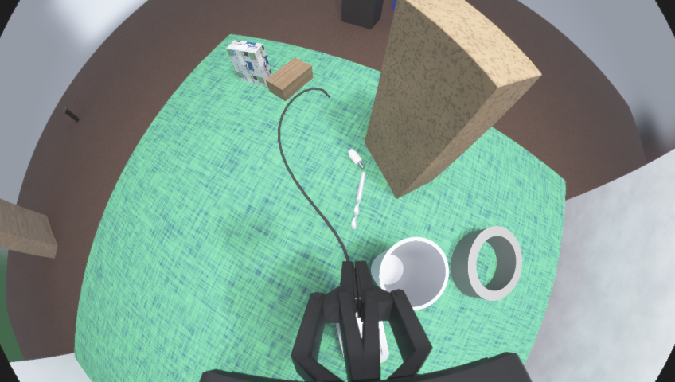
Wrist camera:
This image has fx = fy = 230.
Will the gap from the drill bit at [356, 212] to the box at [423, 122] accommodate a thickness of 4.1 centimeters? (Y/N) N
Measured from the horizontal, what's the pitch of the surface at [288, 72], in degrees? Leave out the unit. 0
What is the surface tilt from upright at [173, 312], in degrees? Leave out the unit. 90
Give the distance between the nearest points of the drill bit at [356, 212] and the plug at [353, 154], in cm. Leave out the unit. 0.4
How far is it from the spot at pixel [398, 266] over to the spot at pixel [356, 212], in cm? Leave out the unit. 9.4
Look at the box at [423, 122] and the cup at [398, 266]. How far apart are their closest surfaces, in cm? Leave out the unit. 6.5
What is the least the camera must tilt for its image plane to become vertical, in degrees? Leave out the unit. 73
